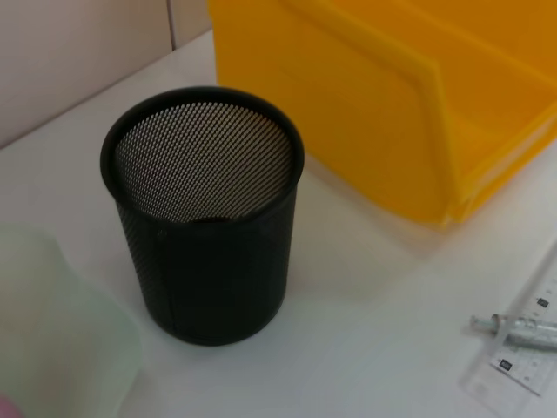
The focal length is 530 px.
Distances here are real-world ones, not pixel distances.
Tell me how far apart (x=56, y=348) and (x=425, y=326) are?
18.3 centimetres

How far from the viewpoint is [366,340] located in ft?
0.910

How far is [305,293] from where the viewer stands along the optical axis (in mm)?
294

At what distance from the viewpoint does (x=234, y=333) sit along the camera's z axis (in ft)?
0.866

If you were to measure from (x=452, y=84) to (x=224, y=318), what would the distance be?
0.241 metres

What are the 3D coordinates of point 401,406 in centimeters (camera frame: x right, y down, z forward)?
(6.2, 9.4, 25.6)

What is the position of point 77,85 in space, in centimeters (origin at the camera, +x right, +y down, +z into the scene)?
(-13.7, -8.8, 37.6)

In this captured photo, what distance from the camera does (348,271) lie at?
304mm

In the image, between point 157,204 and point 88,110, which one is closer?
point 157,204

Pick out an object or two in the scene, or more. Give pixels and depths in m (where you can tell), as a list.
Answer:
- pen holder (204, 217)
- yellow trash can (392, 104): 0.265 m
- ruler (521, 352): 0.275 m

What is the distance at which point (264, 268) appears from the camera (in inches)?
9.26

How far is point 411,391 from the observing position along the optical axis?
0.261m

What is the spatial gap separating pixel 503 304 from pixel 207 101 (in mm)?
193

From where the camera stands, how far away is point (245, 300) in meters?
0.245

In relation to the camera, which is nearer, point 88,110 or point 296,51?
point 296,51

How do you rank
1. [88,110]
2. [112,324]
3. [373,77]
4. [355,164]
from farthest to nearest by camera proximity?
1. [88,110]
2. [355,164]
3. [373,77]
4. [112,324]

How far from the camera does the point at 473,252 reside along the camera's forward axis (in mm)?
316

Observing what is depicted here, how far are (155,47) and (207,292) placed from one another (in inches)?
9.91
